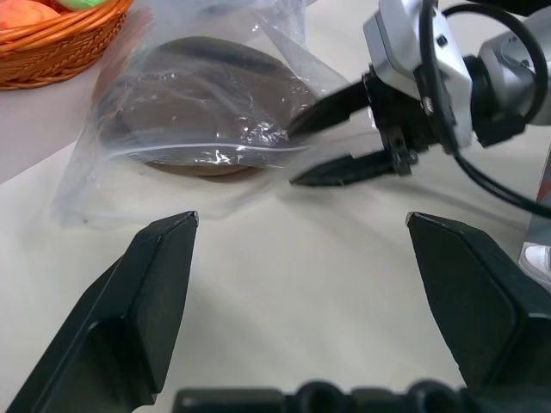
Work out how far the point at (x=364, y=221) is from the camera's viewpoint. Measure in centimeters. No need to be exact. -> about 26 cm
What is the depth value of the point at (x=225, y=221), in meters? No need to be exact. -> about 0.26 m
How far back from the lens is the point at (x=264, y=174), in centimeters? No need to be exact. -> about 29 cm
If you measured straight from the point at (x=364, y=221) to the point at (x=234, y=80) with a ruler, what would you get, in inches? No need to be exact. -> about 7 in
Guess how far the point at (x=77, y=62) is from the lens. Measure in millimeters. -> about 358 mm
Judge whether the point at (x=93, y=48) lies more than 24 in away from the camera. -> no
